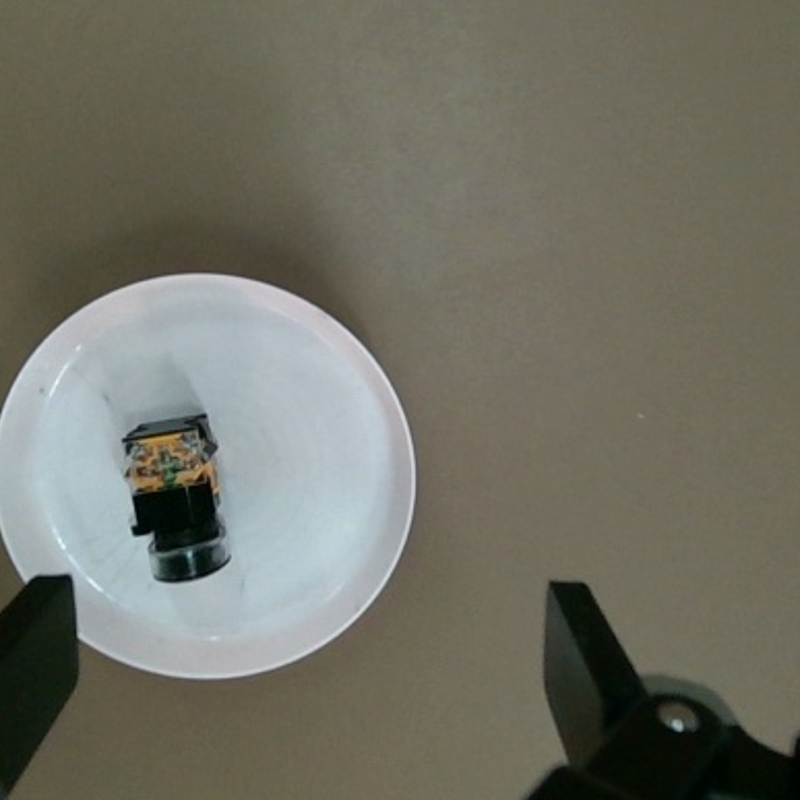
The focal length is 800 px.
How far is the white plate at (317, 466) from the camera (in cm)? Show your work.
Actual size ≈ 18.4 cm
Opposite edges: (58, 328), (352, 621)
Size in the image = √((352 - 58)² + (621 - 328)²) = 415 px
Distance = focal length · actual size / size in the image = 800 · 18.4 / 415 = 35.5 cm
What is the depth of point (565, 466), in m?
0.373
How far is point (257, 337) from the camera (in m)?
0.353
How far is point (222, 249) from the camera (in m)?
0.354
